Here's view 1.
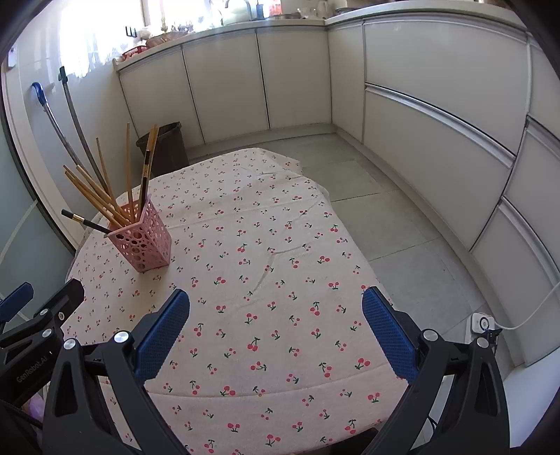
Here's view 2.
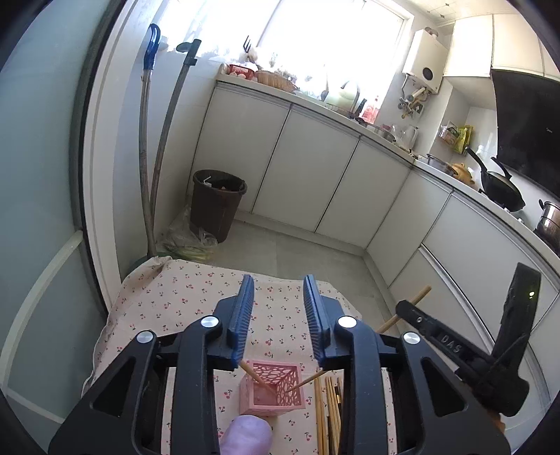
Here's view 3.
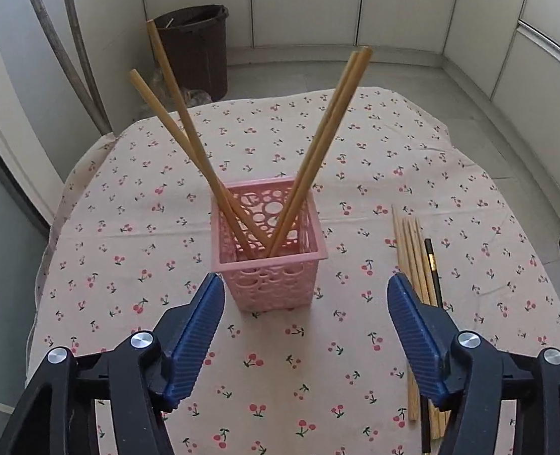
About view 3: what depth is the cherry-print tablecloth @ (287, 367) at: The camera depth at the cherry-print tablecloth @ (287, 367) is 25.0 cm.
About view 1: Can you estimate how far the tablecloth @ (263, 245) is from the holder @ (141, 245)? Straight-line distance, the holder @ (141, 245) to the tablecloth @ (263, 245): 19.1 cm.
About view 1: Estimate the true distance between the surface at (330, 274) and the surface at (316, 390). Straight-line distance, the surface at (330, 274) to the surface at (316, 390): 15.1 cm.
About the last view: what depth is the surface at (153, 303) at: Measured from the camera, the surface at (153, 303) is 28.7 cm away.
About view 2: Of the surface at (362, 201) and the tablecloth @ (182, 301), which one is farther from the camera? Looking at the tablecloth @ (182, 301) and the surface at (362, 201), the one further back is the surface at (362, 201).
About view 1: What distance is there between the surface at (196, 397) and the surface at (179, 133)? Taking depth into account, the surface at (196, 397) and the surface at (179, 133) are 108.2 cm apart.
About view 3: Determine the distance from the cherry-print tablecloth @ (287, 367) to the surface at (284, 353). Between the cherry-print tablecloth @ (287, 367) and the surface at (284, 353), the distance is 1.3 cm.
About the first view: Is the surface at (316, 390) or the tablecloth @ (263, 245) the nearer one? In the depth comparison of the surface at (316, 390) and the tablecloth @ (263, 245), the closer one is the surface at (316, 390).
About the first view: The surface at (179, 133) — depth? Along the camera's viewing axis, the surface at (179, 133) is 92.3 cm out.
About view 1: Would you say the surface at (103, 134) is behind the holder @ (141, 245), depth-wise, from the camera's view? Yes.
